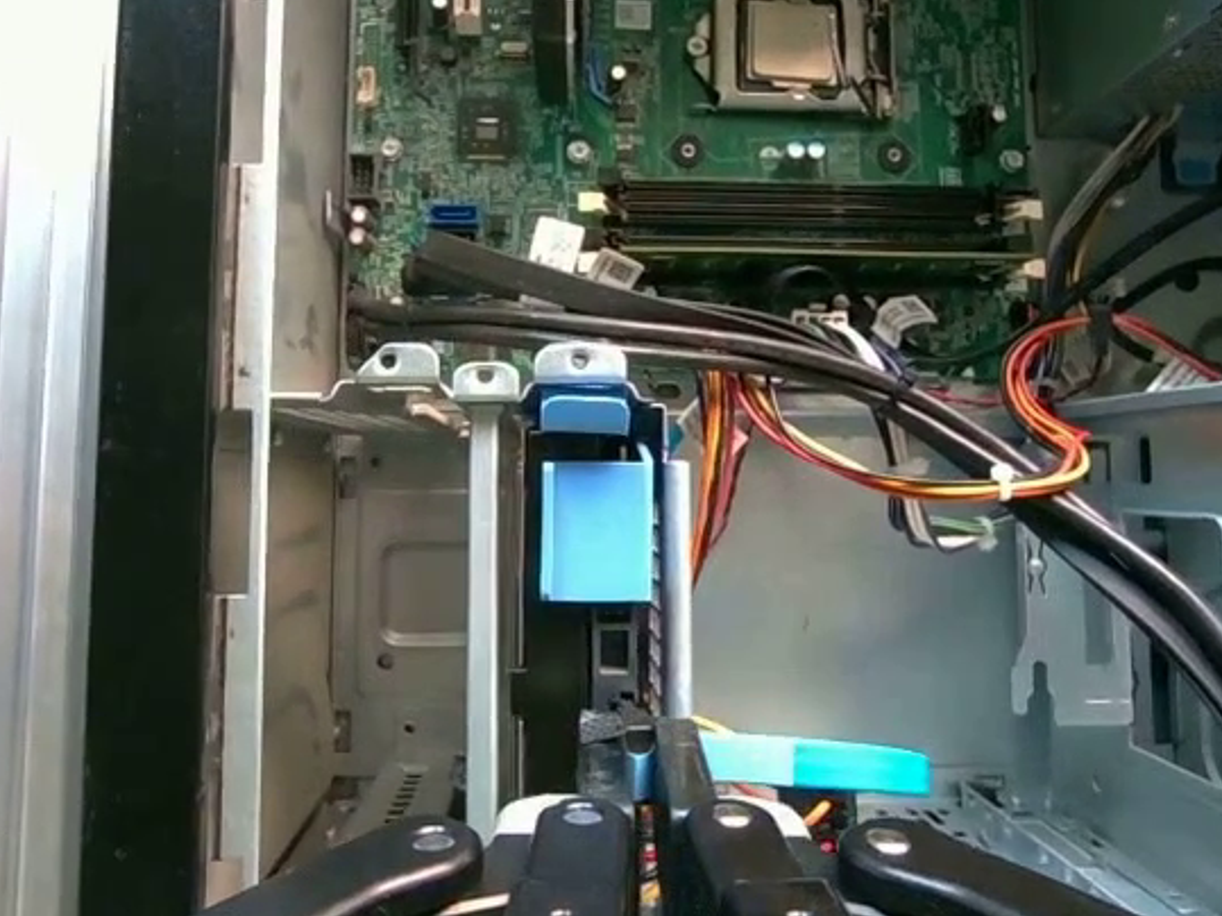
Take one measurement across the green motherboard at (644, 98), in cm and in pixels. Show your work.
Real size ~ 24.3 cm
Edge pixels: (352, 98), (1025, 98)
Apparent size = 1025 - 352 = 673 px
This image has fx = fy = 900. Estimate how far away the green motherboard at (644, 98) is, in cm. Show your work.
Distance = focal length * real size / apparent size = 900 * 24.3 / 673 = 32.5 cm
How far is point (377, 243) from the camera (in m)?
0.311
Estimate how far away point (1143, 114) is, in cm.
31.3
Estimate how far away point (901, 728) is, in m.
0.321
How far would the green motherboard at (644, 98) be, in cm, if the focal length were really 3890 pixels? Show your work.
Distance = focal length * real size / apparent size = 3890 * 24.3 / 673 = 140.5 cm
